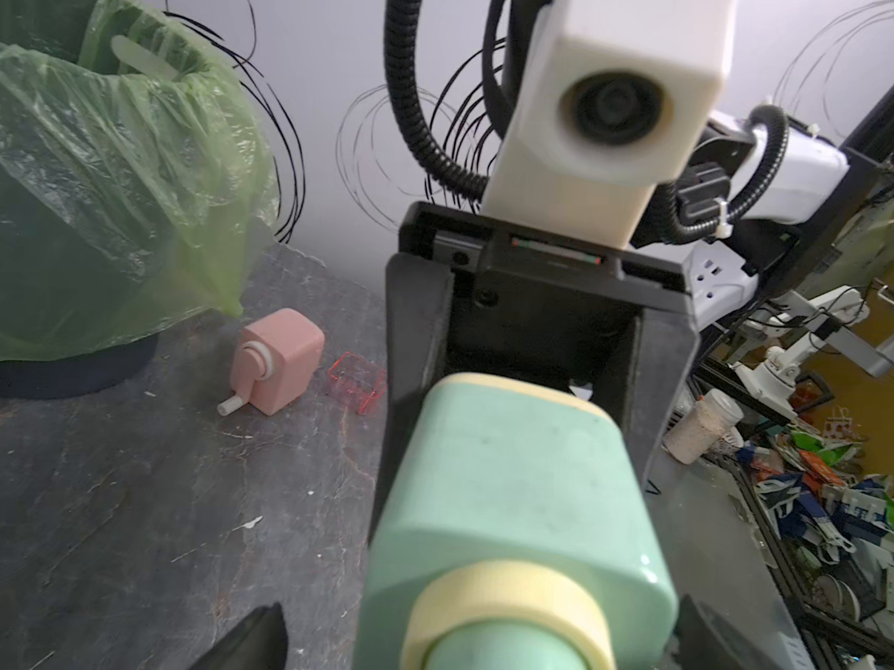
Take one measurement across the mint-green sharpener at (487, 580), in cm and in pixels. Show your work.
Actual size ≈ 5.2 cm
Edge pixels: (367, 562), (676, 608)
Size in the image = √((676 - 367)² + (608 - 562)²) = 312 px
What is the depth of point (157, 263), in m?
0.273
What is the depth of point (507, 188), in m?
0.142
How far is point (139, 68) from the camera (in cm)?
35.3
